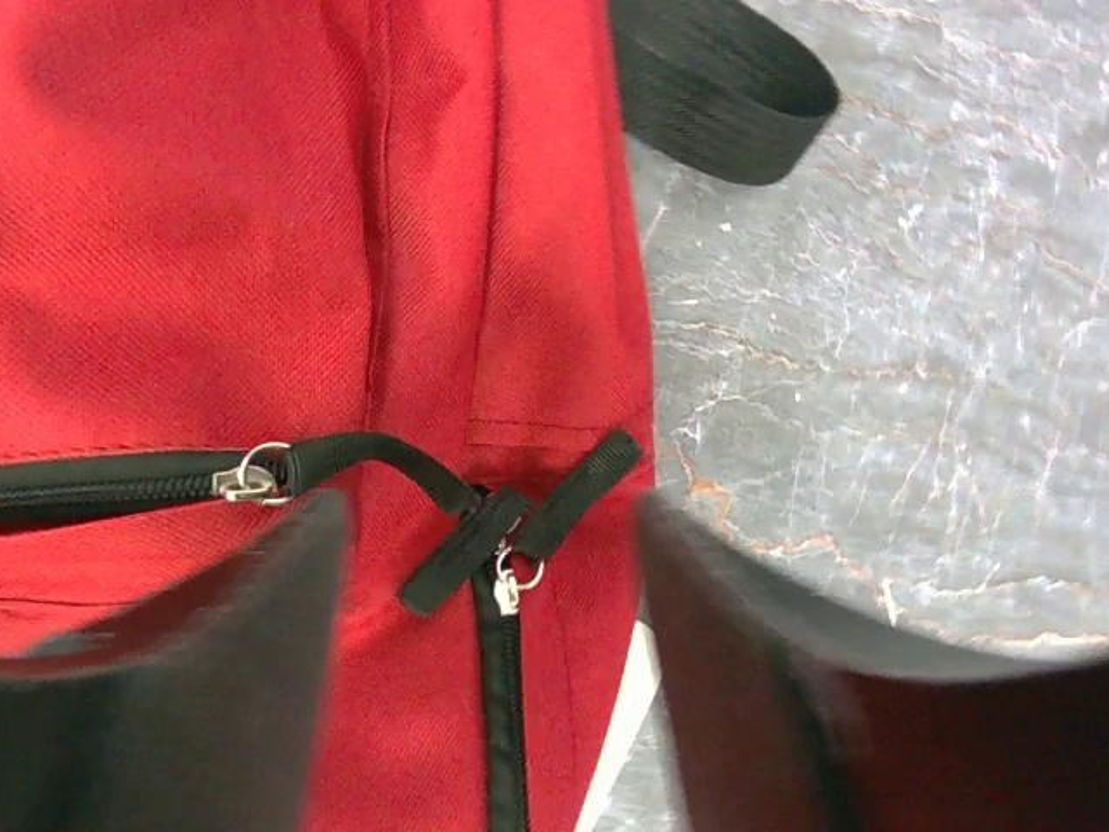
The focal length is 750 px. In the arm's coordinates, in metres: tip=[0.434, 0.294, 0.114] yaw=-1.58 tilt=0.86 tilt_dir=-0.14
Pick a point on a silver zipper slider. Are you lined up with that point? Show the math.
Silver zipper slider: at (243, 484)
Going straight down, the gripper lands at: (465, 478)
Offset right in the image ≈ -0.047 m
Offset up in the image ≈ 0.006 m
Image right, in the arm's axes = (cos(yaw), sin(yaw)) = (cos(-1.58), sin(-1.58)) = (-0.009, -1.000)
Image up, in the arm's axes = (-sin(yaw), cos(yaw)) = (1.000, -0.009)
Move = offset right × image right + offset up × image up = -0.047 × (-0.009, -1.000) + 0.006 × (1.000, -0.009) = (0.006, 0.047) m
Goal = tip + move = (0.434, 0.294) + (0.006, 0.047) = (0.440, 0.341) m
Distance to move = √(0.006² + 0.047²) = 0.047 m
Lined up (within 0.02 m)? 0.047 ≥ 0.02, so no
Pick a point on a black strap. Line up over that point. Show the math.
Black strap: at (728, 87)
Going straight down, the gripper lands at: (465, 478)
Offset right in the image ≈ 0.083 m
Offset up in the image ≈ 0.115 m
Image right, in the arm's axes = (cos(yaw), sin(yaw)) = (cos(-1.58), sin(-1.58)) = (-0.009, -1.000)
Image up, in the arm's axes = (-sin(yaw), cos(yaw)) = (1.000, -0.009)
Move = offset right × image right + offset up × image up = 0.083 × (-0.009, -1.000) + 0.115 × (1.000, -0.009) = (0.114, -0.084) m
Goal = tip + move = (0.434, 0.294) + (0.114, -0.084) = (0.548, 0.210) m
Distance to move = √(0.114² + (-0.084)²) = 0.142 m
Lined up already (within 0.02 m)? 0.142 ≥ 0.02, so no
